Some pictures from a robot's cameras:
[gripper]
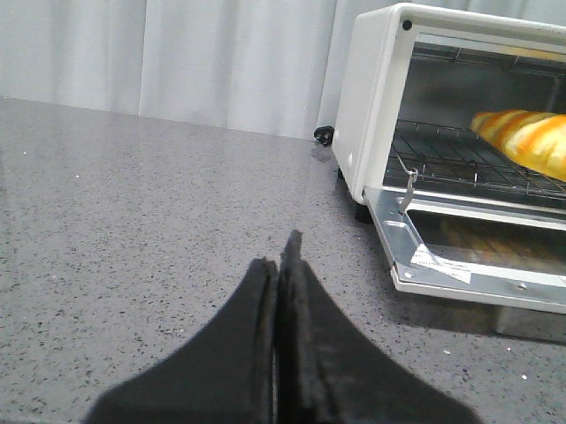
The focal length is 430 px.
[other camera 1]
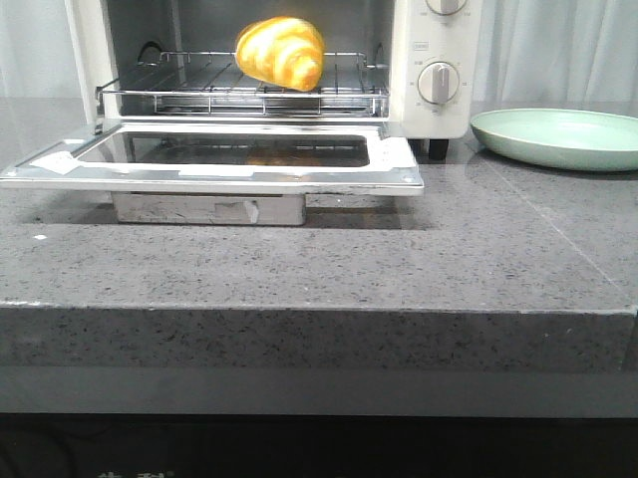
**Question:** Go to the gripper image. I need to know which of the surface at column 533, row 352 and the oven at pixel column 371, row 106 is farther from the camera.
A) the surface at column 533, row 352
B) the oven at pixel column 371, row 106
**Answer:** B) the oven at pixel column 371, row 106

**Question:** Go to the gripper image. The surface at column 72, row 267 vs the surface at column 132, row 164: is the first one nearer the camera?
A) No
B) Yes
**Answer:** B) Yes

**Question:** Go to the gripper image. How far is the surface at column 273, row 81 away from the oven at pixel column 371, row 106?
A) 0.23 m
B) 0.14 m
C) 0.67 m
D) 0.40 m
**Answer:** D) 0.40 m

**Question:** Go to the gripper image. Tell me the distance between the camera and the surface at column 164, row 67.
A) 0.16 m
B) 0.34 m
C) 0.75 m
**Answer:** C) 0.75 m

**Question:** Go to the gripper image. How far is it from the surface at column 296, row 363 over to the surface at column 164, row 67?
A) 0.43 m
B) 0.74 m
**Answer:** B) 0.74 m

